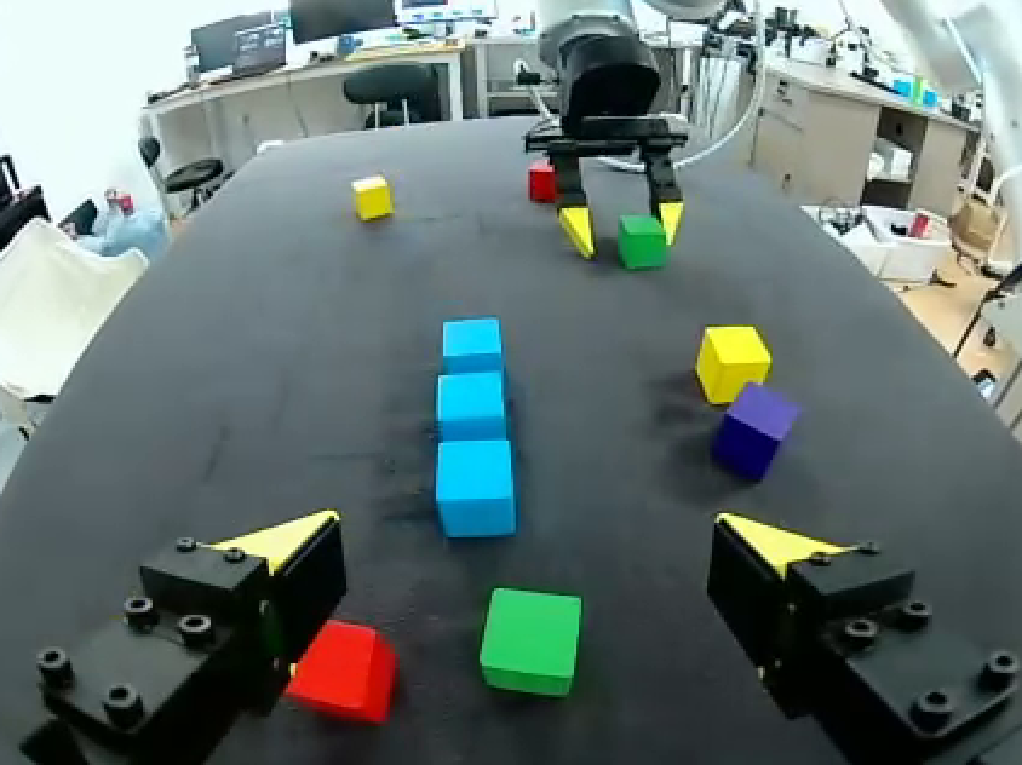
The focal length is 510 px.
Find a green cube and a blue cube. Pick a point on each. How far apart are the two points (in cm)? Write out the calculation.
Green cube: at (531, 628), depth ≈ 14.9 cm
Blue cube: at (478, 504), depth ≈ 19.4 cm
Gap in the image plane ≈ 3.6 cm
Depth gap = 19.4 - 14.9 = 4.5 cm
Total distance = sqrt(gap in the image plane^2 + depth gap^2) = sqrt(3.6^2 + 4.5^2) = 5.8 cm
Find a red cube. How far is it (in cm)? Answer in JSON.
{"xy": [342, 676], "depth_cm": 13.1}
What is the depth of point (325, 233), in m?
0.44
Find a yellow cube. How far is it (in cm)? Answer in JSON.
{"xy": [735, 359], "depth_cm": 25.2}
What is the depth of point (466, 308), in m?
0.34
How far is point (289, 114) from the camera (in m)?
2.57
